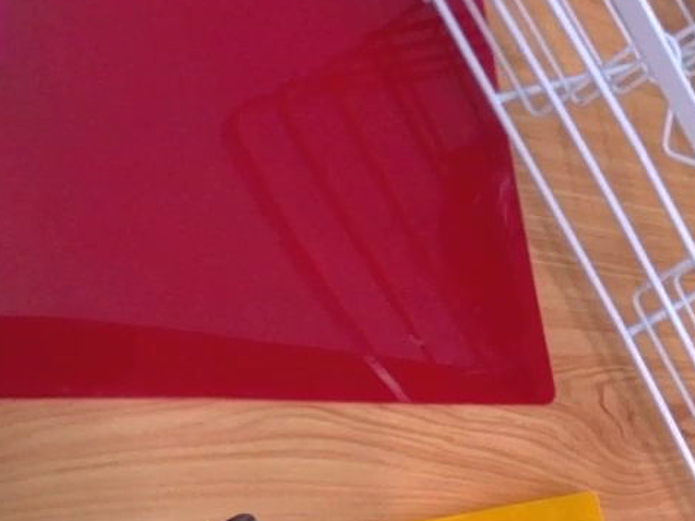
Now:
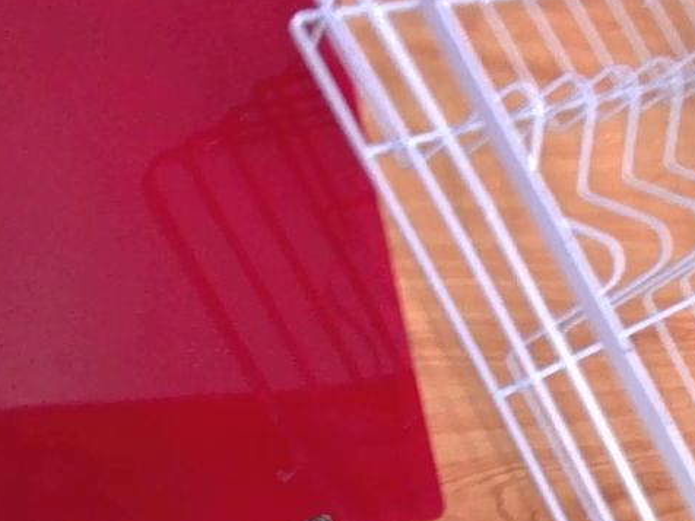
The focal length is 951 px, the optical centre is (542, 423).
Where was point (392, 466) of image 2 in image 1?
[506, 351]
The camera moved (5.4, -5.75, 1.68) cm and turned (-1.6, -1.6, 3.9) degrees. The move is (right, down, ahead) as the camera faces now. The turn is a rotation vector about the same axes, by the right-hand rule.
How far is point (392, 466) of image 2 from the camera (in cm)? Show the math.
Match in image 1: (506, 351)
Lens distortion: small
Without the rotation = (506, 351) rotated by (1.6, 1.6, -3.9) degrees = (527, 326)
Parallax in y = 326 - 466 = -140 px
Pixels from centre = 326 - 423 = -97 px
Depth = (focal length * move down - pixels from centre * move ahead) / parallax = (951 * (-5.75) - (-97) * 1.68) / (-140) = (-5468.25 - (-162.96)) / (-140) = -5305.29 / (-140) = 37.9 cm
